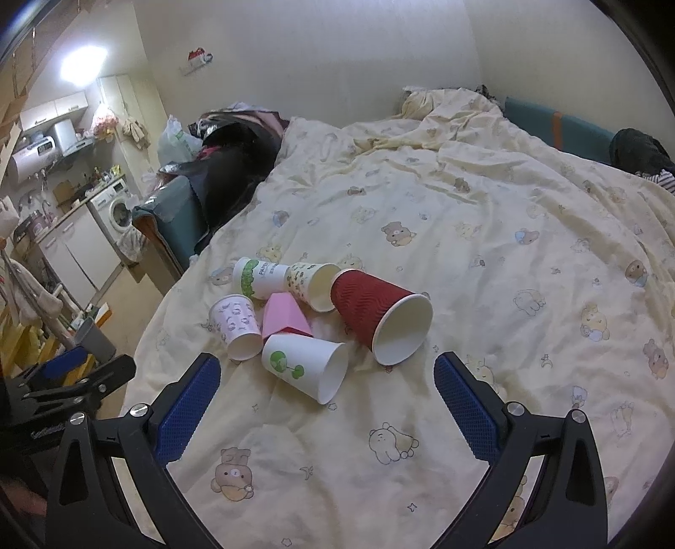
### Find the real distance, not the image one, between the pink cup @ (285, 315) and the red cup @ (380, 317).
Just about 12.3 cm.

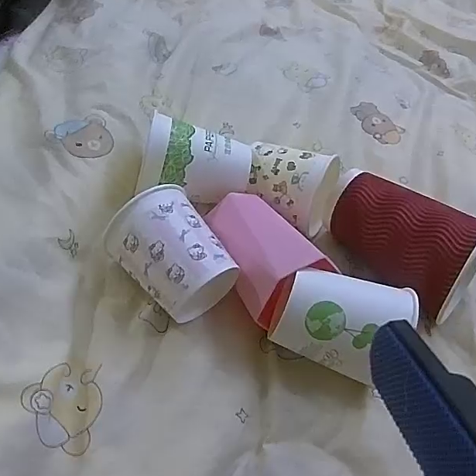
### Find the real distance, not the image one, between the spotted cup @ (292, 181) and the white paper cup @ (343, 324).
Just about 12.9 cm.

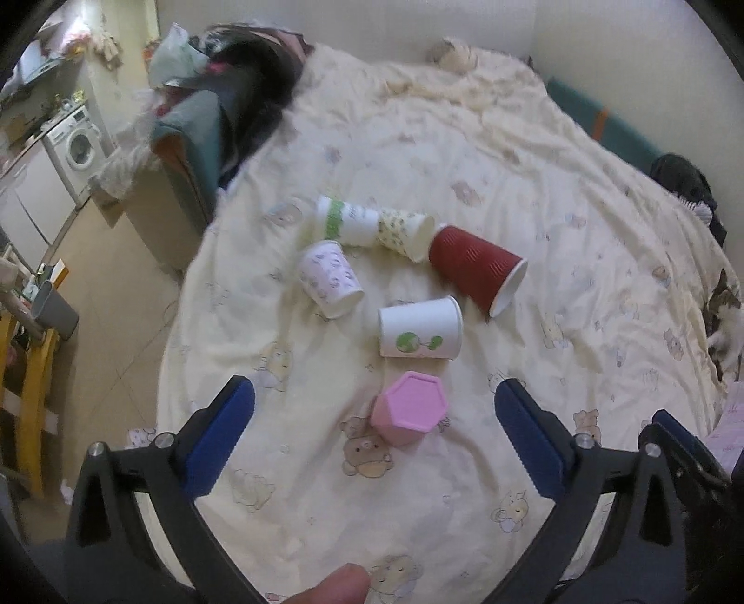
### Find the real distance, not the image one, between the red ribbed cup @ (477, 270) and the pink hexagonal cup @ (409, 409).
Just about 19.3 cm.

